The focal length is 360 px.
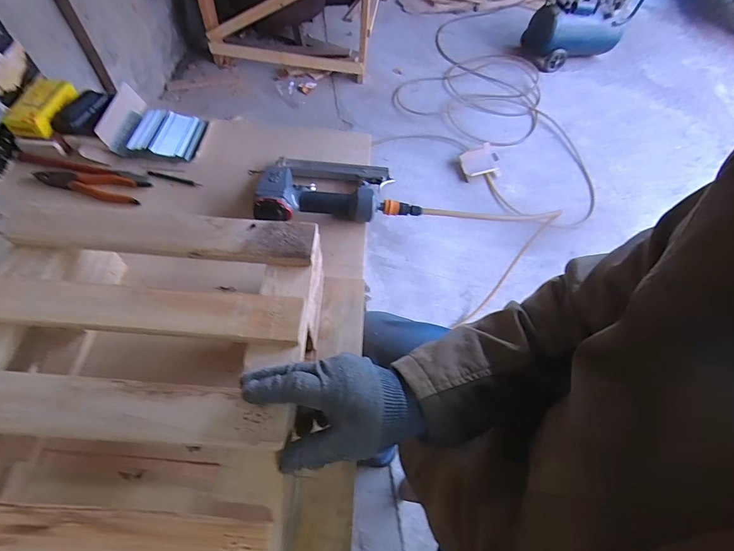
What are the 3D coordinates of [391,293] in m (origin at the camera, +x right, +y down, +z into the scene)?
(0.082, 0.060, 1.228)

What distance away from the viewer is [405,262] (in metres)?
1.294

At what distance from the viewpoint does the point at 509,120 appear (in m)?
1.641

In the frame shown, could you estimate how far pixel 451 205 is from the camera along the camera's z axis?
144.7 centimetres

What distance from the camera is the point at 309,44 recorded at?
1.663m

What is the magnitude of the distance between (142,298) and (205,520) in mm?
220

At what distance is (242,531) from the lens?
0.275 metres

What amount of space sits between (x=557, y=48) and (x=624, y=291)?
2.013m

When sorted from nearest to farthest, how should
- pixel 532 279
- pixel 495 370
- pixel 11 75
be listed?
1. pixel 495 370
2. pixel 11 75
3. pixel 532 279

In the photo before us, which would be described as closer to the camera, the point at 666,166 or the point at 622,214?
the point at 622,214

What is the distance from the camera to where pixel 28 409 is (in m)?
0.311

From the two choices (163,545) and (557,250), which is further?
(557,250)

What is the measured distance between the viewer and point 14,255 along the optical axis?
1.335 ft

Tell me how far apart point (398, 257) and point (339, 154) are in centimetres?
62.2

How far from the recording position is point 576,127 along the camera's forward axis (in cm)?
168.8

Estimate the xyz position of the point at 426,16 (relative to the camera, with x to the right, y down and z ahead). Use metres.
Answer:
(0.303, -1.319, 1.859)

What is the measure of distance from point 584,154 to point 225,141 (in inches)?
61.83

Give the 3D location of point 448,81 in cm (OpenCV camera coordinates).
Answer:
(37.8, -90.0, 169.3)

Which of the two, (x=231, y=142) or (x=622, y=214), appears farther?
(x=622, y=214)

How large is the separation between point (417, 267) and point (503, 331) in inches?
36.36

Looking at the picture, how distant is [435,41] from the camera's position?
5.953 feet

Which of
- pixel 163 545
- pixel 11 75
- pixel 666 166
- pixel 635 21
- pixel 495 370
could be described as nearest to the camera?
pixel 163 545

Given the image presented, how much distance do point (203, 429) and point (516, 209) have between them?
1.396 meters
